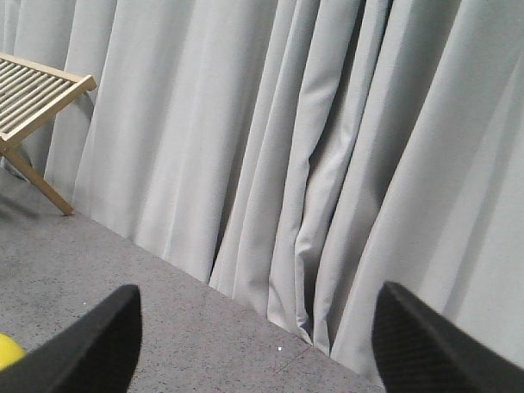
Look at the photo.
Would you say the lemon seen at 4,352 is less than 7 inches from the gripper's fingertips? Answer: no
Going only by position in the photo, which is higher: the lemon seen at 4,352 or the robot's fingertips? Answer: the robot's fingertips
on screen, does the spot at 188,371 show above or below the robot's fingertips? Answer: below
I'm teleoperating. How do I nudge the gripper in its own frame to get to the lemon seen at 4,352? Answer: 7.8 inches left / 6.1 inches down / 6.6 inches forward
